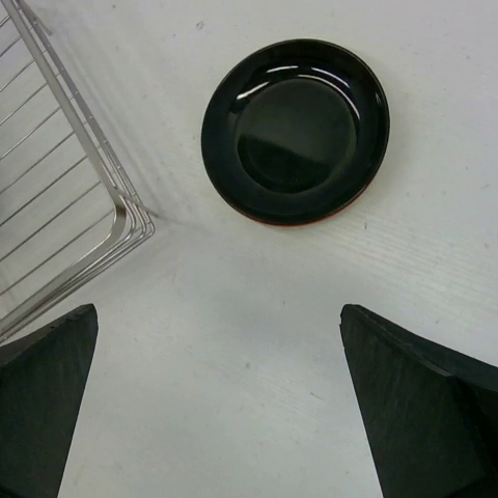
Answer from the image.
The camera is separated from the black plate by 33.7 cm.
The width of the black plate is 14.7 cm.
Looking through the camera, the rack is about 42.0 cm away.
